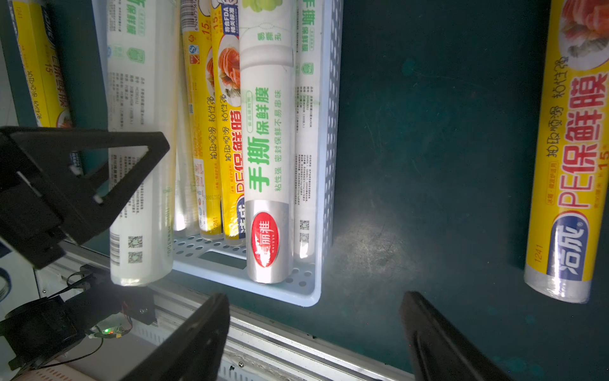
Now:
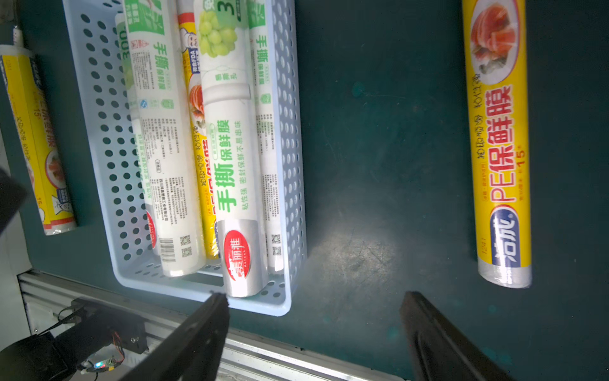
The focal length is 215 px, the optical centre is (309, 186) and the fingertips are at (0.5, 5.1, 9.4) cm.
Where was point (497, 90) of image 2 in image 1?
[589, 78]
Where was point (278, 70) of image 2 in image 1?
[330, 36]
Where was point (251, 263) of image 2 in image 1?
[279, 248]
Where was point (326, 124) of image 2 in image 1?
[367, 105]
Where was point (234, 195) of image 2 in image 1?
[267, 173]
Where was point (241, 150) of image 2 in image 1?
[279, 124]
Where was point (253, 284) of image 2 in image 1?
[279, 271]
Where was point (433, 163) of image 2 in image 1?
[485, 158]
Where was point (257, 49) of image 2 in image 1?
[303, 9]
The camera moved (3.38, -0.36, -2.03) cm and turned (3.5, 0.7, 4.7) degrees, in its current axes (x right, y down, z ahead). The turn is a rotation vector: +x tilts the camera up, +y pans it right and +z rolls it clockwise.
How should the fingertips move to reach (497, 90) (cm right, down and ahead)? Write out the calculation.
Same point in image 1: (589, 78)
Lens distortion: small
Corrected for the turn = (589, 78) rotated by (-3.5, -0.7, -4.7) degrees = (565, 74)
Parallax in x = 565 - 497 = 68 px
Pixels from centre = 565 - 309 = 256 px
Depth = (focal length * move right - pixels from centre * move ahead) / parallax = (215 * 3.38 - 256 * (-2.03)) / 68 = (726.7 - (-519.68)) / 68 = 1246.38 / 68 = 18.3 cm
Right of the camera ≈ 16.0 cm
Down from the camera ≈ -7.7 cm
Offset = (right, down, depth) - fingertips = (16.0, -7.7, 18.3) - (0.5, 5.1, 9.4) = (15.5, -12.8, 8.9) cm
Would the fingertips close on that exact spot? no
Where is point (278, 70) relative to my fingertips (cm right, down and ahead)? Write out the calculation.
Same point in image 1: (330, 36)
Lens distortion: small
Corrected for the turn = (330, 36) rotated by (-3.5, -0.7, -4.7) degrees = (315, 54)
Parallax in x = 315 - 278 = 37 px
Pixels from centre = 315 - 309 = 6 px
Depth = (focal length * move right - pixels from centre * move ahead) / parallax = (215 * 3.38 - 6 * (-2.03)) / 37 = (726.7 - (-12.18)) / 37 = 738.88 / 37 = 20.0 cm
Right of the camera ≈ -2.9 cm
Down from the camera ≈ -10.0 cm
Offset = (right, down, depth) - fingertips = (-2.9, -10.0, 20.0) - (0.5, 5.1, 9.4) = (-3.4, -15.1, 10.6) cm
Would the fingertips close on that exact spot? no
